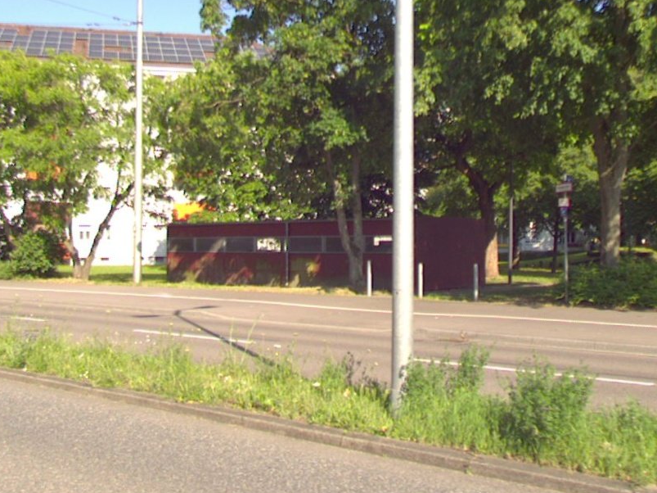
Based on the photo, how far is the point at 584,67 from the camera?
52.6 ft

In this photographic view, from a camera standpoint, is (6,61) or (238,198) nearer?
(6,61)

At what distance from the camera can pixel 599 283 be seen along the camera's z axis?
57.7 feet

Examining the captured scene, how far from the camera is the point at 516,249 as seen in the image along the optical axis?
54105 mm

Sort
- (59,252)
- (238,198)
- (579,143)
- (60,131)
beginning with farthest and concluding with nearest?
(238,198)
(579,143)
(59,252)
(60,131)

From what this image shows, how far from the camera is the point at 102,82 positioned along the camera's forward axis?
29686mm

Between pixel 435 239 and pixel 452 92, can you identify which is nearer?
pixel 452 92

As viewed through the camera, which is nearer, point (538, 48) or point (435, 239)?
point (538, 48)

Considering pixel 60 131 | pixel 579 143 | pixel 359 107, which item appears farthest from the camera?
pixel 579 143

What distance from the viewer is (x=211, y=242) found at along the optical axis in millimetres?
29689

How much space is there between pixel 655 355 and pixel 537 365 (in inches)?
94.1

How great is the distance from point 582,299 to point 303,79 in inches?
359

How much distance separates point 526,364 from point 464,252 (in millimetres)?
17150

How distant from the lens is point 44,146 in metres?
27.9

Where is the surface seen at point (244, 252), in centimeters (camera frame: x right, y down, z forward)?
(-297, 19, 2873)

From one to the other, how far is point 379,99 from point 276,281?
7666 mm

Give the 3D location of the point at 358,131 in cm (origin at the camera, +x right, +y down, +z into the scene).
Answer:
(84, -311, 2267)

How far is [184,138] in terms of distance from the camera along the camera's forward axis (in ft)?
103

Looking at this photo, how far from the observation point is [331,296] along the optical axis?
2139 centimetres

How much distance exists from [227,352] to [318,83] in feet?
40.5

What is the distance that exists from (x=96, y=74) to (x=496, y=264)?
17.4 m

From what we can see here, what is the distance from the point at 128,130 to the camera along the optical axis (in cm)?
3056

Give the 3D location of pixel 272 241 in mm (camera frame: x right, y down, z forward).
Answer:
(-1927, -148, 27817)
